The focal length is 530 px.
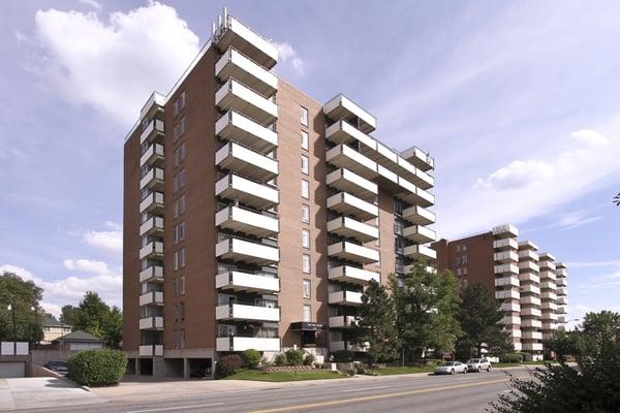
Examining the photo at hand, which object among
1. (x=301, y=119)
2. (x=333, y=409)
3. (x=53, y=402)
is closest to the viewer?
(x=333, y=409)

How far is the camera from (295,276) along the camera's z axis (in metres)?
53.1

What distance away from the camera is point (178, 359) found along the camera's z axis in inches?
2127

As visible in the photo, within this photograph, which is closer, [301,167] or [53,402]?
[53,402]

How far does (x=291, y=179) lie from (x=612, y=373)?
4750 centimetres

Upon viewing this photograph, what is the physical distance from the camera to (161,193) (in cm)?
5953

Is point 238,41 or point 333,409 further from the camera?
point 238,41

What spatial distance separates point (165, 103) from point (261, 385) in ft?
126

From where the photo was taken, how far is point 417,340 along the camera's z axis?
57531 mm

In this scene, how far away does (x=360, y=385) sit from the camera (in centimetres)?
3131

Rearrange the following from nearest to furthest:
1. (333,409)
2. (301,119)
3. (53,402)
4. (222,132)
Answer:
(333,409)
(53,402)
(222,132)
(301,119)

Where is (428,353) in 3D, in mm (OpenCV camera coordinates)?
(15967, 19871, 71750)

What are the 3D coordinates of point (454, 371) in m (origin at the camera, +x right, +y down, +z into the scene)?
(13.60, 15.55, 50.16)

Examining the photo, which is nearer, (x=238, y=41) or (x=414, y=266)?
(x=238, y=41)

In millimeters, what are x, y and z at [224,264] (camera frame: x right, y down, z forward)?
(-7671, 5254, 47844)

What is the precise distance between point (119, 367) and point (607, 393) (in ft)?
99.7

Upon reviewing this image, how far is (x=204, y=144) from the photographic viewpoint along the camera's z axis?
51.2 m

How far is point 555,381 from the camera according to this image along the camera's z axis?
8906 mm

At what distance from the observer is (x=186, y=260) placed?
5203 cm

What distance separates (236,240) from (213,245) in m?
3.06

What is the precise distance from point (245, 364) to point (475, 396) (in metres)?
24.0

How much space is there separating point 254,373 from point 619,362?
35.3 metres

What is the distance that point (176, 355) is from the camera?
169 feet
